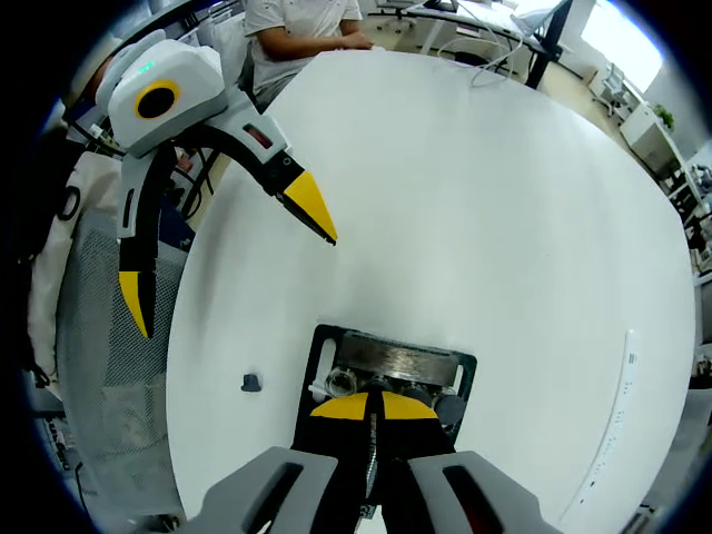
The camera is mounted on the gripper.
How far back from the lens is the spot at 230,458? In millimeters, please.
Approximately 170 mm.

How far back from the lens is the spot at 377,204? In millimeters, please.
Approximately 219 mm.

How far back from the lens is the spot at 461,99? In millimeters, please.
Approximately 254 mm.

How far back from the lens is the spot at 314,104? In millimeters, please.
Approximately 263 mm.

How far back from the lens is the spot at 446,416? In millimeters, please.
Approximately 117 mm.

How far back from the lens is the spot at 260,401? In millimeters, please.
Approximately 185 mm.

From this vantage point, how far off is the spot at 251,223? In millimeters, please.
Approximately 224 mm.

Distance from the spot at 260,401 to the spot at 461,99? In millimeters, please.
Approximately 460 mm.

